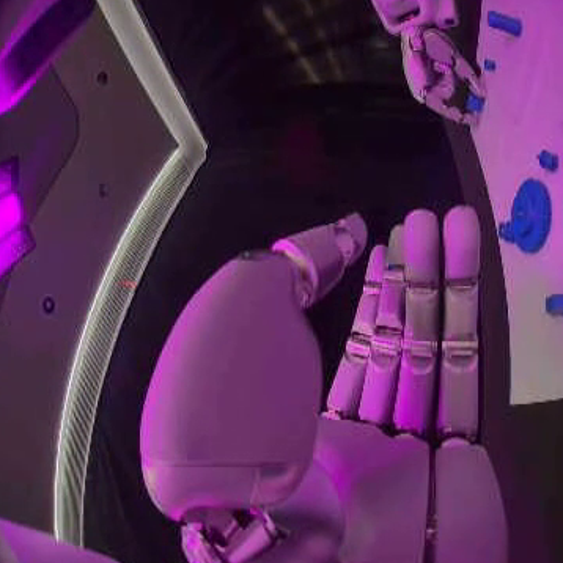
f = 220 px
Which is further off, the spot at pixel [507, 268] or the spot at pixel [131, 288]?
the spot at pixel [131, 288]
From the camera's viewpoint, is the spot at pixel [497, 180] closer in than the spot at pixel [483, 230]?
yes
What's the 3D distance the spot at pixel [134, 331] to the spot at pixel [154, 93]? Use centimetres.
132.9 cm
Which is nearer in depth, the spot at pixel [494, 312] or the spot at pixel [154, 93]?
the spot at pixel [494, 312]
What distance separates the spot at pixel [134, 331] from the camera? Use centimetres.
118.4 cm
